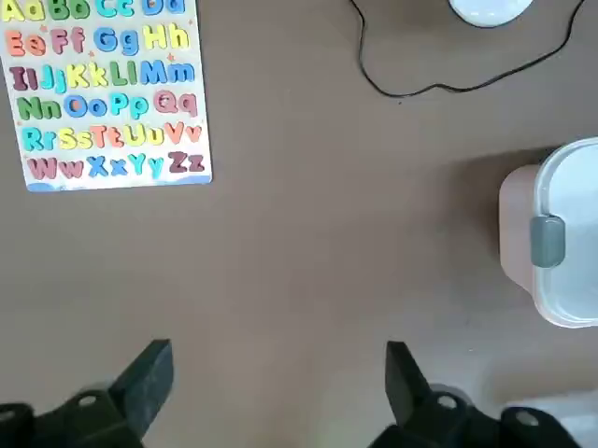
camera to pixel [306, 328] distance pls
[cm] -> 64.4
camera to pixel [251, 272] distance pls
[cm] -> 62.1
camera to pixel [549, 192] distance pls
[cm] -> 44.4
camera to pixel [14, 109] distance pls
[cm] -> 56.1
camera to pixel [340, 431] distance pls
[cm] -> 68.9
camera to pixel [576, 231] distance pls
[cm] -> 44.9
